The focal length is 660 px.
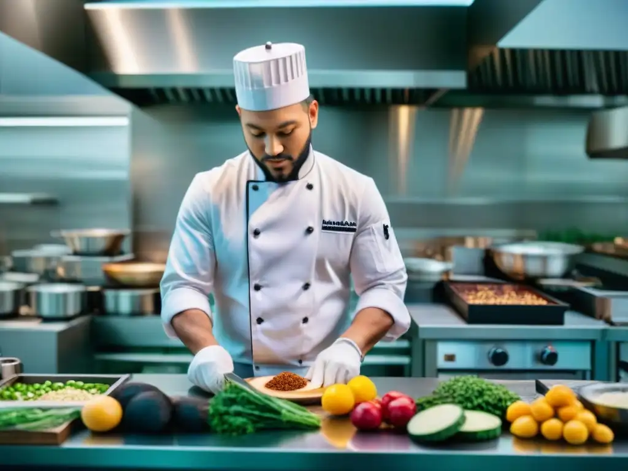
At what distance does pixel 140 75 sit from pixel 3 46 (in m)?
1.47

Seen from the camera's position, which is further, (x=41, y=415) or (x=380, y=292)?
(x=380, y=292)

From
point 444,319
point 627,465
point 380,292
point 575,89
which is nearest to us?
point 627,465

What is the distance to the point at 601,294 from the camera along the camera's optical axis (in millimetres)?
3363

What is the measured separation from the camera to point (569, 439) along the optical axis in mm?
1462

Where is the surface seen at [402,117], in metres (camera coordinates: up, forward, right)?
(0.75, 4.21, 0.56)

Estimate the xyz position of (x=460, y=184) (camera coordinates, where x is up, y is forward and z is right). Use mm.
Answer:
(329, 4250, 943)

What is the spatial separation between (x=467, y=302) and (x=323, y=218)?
51.0 inches

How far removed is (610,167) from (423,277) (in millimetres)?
1409

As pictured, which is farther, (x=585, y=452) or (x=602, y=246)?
(x=602, y=246)

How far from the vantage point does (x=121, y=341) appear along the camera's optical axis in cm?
356

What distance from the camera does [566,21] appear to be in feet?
9.51

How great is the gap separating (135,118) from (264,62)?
2399mm

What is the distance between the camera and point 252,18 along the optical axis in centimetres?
382

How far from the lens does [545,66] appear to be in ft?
13.1

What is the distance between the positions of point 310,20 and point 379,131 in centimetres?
83

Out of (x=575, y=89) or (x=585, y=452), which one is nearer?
(x=585, y=452)

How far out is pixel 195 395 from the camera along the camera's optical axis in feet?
6.08

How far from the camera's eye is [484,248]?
13.7ft

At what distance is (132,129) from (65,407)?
293cm

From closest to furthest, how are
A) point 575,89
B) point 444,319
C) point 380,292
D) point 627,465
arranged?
point 627,465 < point 380,292 < point 444,319 < point 575,89

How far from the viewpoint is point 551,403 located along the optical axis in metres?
1.54

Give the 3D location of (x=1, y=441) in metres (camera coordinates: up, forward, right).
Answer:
(-0.45, 1.46, -0.69)
